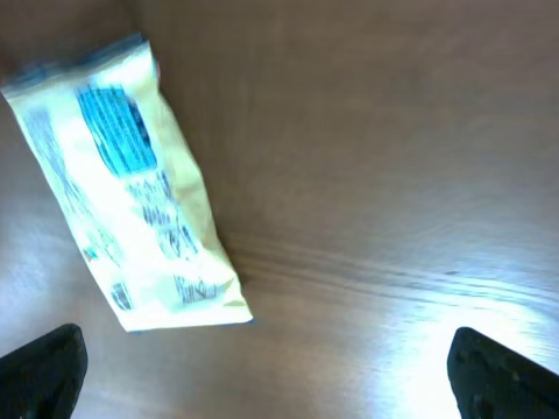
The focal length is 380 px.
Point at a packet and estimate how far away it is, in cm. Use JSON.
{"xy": [97, 121], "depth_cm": 24.2}
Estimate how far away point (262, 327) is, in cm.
32.2
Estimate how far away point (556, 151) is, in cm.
23.7
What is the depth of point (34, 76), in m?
0.292
